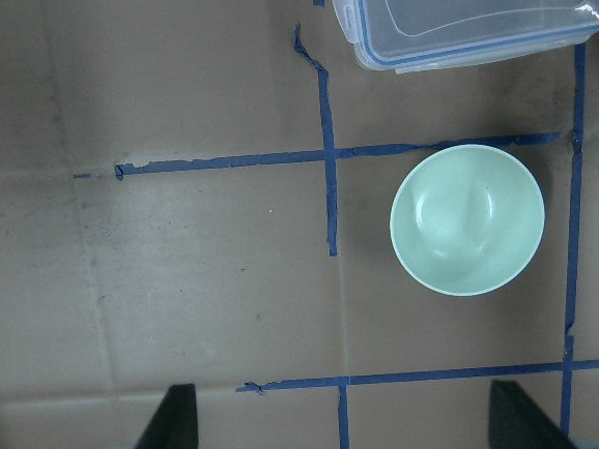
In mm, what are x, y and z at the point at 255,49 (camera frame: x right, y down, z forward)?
(-41, -162, 444)

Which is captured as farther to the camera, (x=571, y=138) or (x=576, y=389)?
(x=576, y=389)

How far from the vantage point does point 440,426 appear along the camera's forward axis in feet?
1.703

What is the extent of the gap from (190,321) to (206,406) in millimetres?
98

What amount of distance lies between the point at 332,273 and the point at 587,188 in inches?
10.34

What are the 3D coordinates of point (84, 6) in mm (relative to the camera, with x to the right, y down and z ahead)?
(-196, -199, 439)

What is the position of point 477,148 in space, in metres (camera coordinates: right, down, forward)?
(0.152, -0.065, 0.409)

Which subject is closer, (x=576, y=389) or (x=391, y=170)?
(x=391, y=170)

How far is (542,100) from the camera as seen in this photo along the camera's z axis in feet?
1.477

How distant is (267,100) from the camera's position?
1.488ft

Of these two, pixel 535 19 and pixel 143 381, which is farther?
pixel 143 381

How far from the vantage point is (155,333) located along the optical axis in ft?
1.648

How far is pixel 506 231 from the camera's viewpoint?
451 millimetres

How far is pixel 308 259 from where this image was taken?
48.4cm

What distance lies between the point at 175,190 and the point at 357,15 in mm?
234

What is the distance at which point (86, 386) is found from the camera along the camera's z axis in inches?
20.32

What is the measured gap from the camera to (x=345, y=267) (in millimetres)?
486

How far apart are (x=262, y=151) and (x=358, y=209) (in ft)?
0.357

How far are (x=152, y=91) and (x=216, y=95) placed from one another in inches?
2.34

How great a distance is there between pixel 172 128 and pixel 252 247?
0.453ft

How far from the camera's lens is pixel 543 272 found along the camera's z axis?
48.4cm
